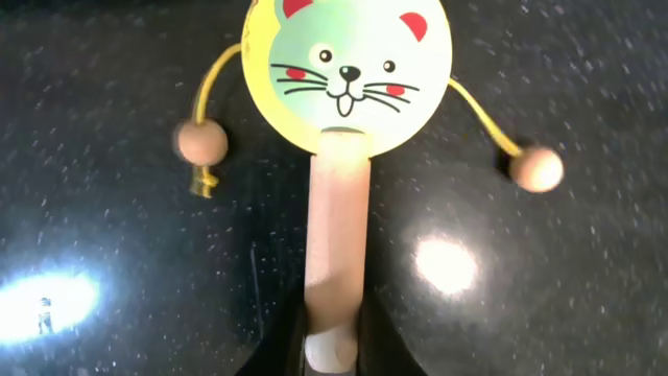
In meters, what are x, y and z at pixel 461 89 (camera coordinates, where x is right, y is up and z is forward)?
(0.036, 0.028, 0.094)

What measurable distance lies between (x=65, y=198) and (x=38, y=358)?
0.049 metres

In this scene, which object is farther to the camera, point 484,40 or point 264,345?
point 484,40

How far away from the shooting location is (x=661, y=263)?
101mm

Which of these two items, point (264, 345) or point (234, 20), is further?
point (234, 20)

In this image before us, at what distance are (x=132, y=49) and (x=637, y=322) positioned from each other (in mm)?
167

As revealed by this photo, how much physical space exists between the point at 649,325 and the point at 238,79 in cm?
14.2

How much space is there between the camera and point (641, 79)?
95 mm

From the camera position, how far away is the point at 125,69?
94mm

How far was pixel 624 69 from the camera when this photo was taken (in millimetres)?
94

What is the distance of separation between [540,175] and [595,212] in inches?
1.16

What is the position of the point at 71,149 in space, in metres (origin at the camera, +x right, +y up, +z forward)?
(-0.074, 0.012, 0.096)

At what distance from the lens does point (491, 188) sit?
9.8 centimetres

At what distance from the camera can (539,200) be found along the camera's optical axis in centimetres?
9.9

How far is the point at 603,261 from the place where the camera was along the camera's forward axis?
0.102 meters

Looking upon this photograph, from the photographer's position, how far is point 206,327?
0.332 ft

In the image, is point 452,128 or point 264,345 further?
point 452,128

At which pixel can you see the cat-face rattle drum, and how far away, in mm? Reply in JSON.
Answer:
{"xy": [349, 64], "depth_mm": 81}
